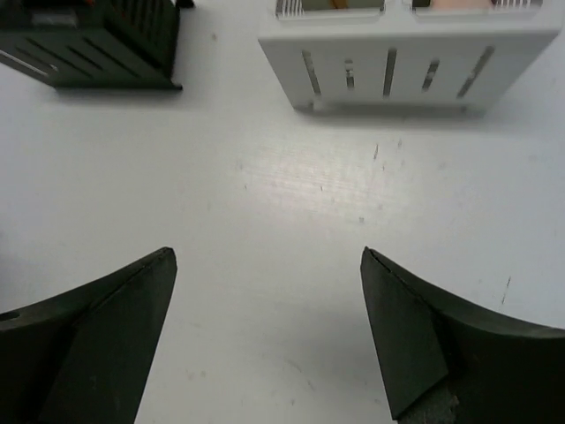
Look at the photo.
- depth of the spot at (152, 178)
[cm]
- 40.3 cm
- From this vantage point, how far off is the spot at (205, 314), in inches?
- 14.8 in
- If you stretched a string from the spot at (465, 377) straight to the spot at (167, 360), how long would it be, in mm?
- 381 mm
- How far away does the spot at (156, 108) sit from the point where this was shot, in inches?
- 16.1 in
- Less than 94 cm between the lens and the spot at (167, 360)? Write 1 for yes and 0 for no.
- 1
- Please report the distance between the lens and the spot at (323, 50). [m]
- 0.251 m
